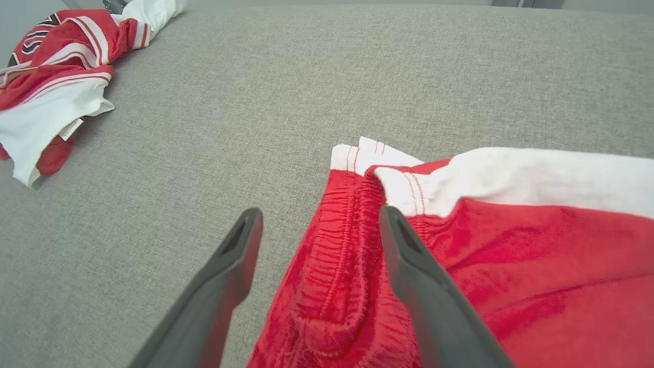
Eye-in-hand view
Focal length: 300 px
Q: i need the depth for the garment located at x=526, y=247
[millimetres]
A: 129
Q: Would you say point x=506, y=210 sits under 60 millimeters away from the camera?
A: No.
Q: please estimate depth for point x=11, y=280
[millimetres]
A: 235
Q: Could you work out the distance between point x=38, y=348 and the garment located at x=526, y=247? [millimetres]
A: 331
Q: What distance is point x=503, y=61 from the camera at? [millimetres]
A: 231
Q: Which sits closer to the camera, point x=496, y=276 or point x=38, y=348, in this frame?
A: point x=496, y=276
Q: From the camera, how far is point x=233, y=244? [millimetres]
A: 87
